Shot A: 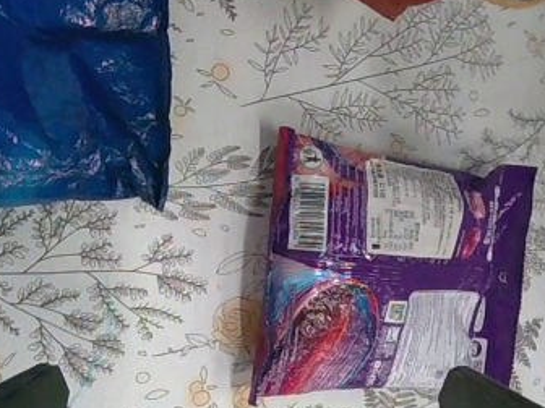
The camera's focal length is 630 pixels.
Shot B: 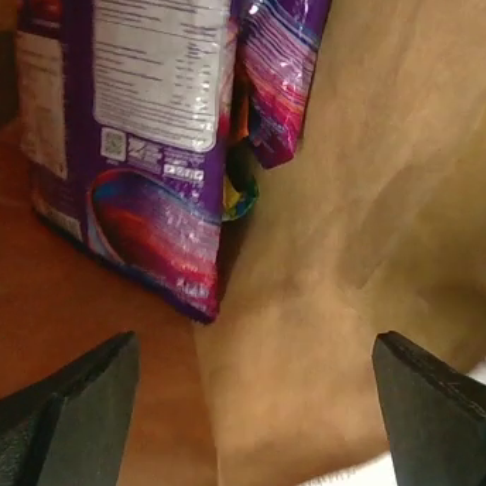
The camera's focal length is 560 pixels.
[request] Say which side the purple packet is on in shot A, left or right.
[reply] Right
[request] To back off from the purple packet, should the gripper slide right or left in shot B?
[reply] Right
